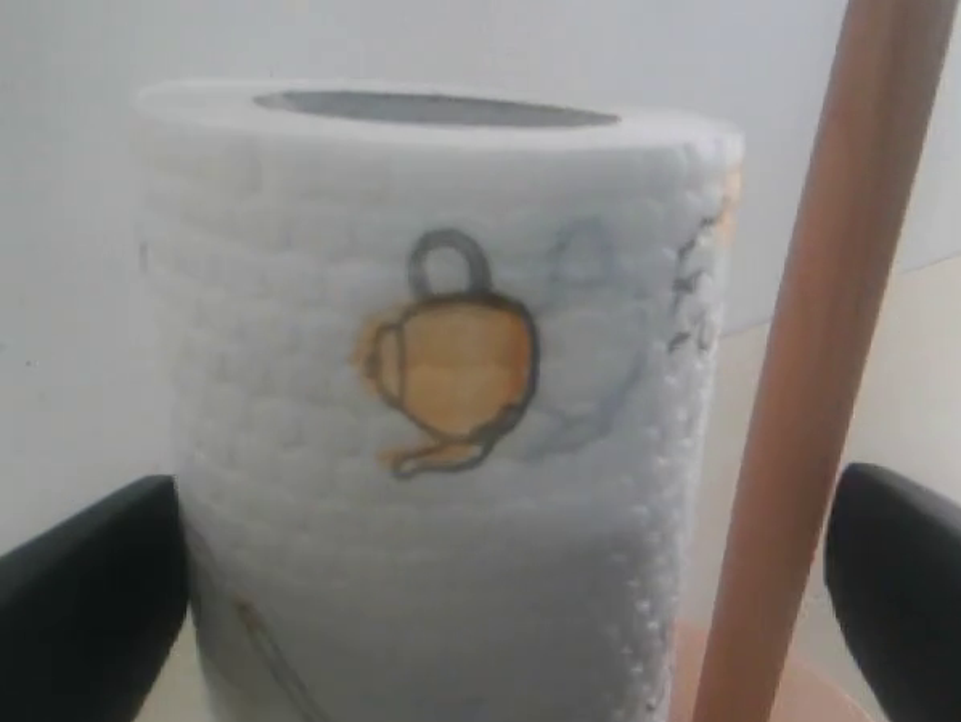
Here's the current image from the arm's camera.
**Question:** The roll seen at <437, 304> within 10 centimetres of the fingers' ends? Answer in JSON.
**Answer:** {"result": true}

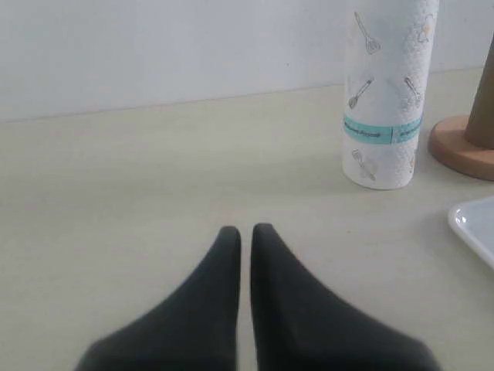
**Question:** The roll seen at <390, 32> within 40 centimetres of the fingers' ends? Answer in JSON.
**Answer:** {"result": true}

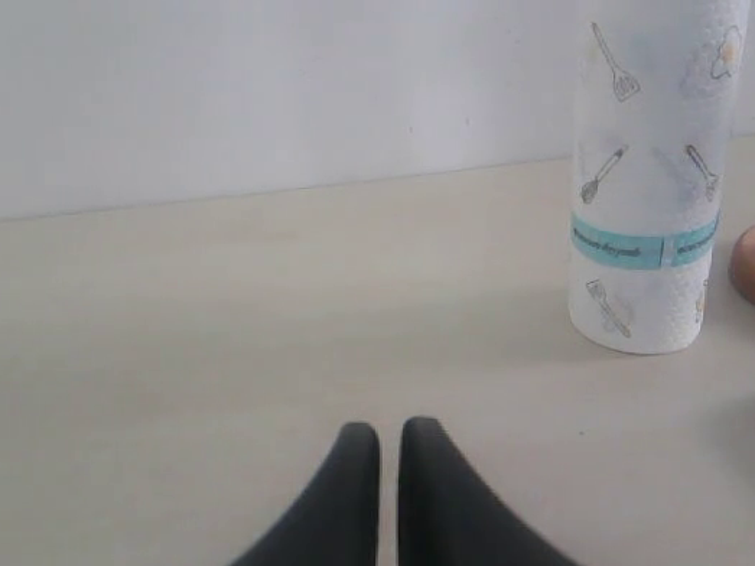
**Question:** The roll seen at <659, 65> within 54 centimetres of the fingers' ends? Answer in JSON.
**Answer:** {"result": true}

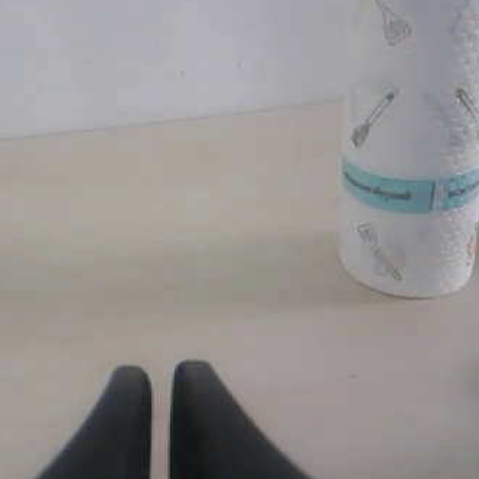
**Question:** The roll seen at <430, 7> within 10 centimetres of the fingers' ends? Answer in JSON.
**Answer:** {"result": false}

